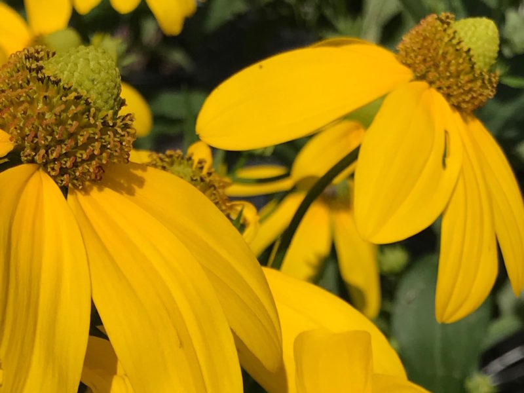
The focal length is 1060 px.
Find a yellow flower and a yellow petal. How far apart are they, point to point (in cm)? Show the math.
Yellow flower: at (319, 217), depth ≈ 25.4 cm
Yellow petal: at (297, 95), depth ≈ 20.0 cm
Offset across the image ≈ 2.5 cm
Depth offset = 25.4 - 20.0 = 5.4 cm
Total distance = √(offset across the image² + depth offset²) = √(2.5² + 5.4²) = 6.0 cm
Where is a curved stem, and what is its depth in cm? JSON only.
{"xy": [308, 202], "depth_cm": 19.9}
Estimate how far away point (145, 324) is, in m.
0.166
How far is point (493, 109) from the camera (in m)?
0.286
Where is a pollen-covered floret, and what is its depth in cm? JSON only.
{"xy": [454, 58], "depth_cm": 22.0}
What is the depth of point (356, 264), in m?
0.250
